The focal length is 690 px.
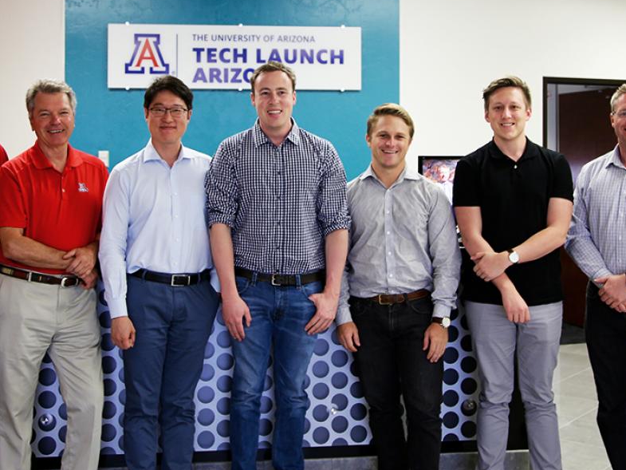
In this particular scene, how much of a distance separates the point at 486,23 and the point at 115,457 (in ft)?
16.3

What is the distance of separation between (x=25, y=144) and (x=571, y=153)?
5.34m

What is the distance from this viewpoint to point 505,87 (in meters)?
2.73

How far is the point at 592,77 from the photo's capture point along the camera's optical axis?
6.49 m

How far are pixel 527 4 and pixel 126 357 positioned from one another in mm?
5187

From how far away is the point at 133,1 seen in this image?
567cm

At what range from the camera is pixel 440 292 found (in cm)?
272

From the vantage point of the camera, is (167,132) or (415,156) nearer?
(167,132)

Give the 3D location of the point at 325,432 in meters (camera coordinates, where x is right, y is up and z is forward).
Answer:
(0.05, -0.86, 2.99)

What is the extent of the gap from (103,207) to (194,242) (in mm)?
383

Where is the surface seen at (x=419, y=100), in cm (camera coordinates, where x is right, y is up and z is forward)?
(93, 118, 612)

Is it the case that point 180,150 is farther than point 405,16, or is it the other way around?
point 405,16

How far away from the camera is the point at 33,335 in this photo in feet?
8.27

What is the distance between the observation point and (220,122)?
5.77m

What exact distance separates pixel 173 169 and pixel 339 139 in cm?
341

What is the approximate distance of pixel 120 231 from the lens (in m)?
2.57

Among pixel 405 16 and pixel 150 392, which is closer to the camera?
pixel 150 392

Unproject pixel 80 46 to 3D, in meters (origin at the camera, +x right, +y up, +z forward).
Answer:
(-1.92, 1.55, 5.63)

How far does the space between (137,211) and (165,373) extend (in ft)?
2.08

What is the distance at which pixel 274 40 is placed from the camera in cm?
580

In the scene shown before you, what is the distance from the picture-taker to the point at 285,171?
105 inches
